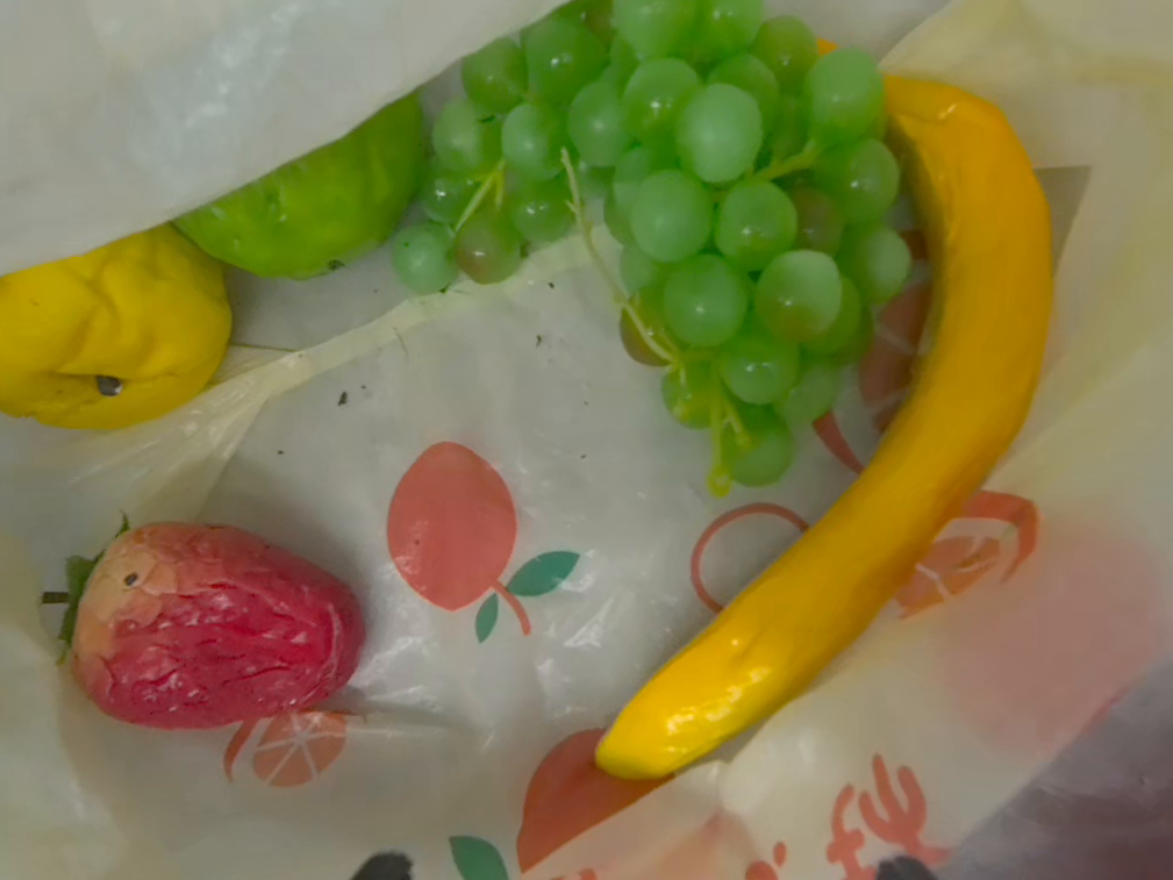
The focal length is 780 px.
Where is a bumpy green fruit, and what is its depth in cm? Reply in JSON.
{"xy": [309, 202], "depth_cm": 19.5}
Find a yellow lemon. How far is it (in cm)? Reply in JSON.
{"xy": [99, 330], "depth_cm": 19.1}
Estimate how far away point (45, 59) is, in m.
0.12
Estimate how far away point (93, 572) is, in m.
0.20
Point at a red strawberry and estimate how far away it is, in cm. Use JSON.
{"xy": [213, 627], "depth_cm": 19.5}
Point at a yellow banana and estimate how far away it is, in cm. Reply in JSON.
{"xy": [913, 434], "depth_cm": 18.4}
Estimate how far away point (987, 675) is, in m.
0.14
